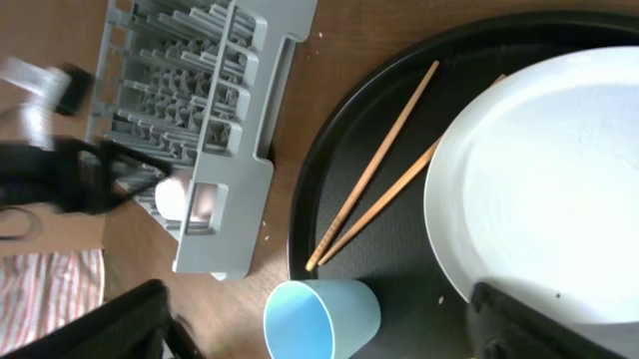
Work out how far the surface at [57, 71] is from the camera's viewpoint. 30.3 cm or so.
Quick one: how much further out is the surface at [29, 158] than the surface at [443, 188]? Roughly 4.7 cm farther from the camera.
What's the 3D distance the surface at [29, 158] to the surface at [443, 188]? I'd say 37.5 cm.
